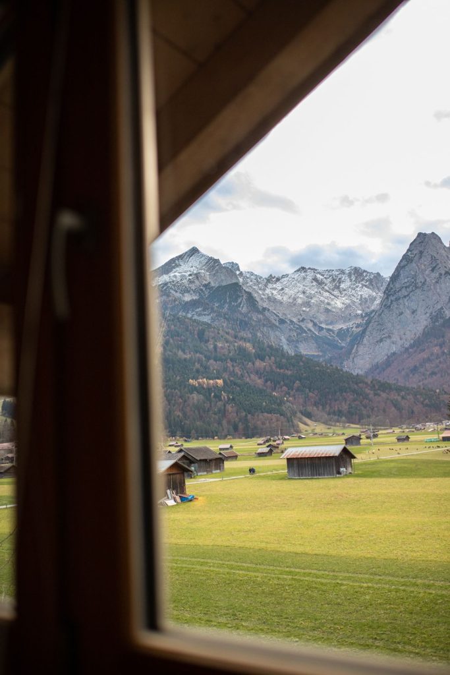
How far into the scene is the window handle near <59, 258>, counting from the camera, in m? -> 0.706 m
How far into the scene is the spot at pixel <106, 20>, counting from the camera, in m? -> 0.725 m
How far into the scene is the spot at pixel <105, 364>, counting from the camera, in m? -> 0.683 m
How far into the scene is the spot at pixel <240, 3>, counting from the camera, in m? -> 0.909 m
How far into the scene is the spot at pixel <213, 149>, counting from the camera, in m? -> 1.014 m
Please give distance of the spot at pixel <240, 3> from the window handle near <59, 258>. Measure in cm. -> 49.3 cm
